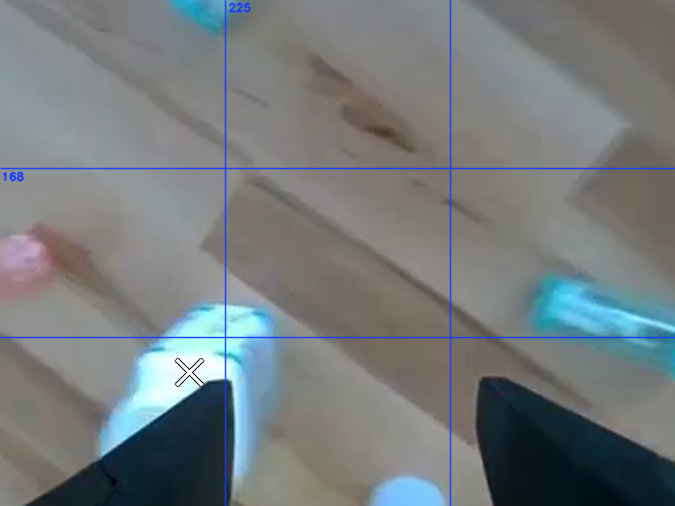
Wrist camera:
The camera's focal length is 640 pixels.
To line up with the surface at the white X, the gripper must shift left.
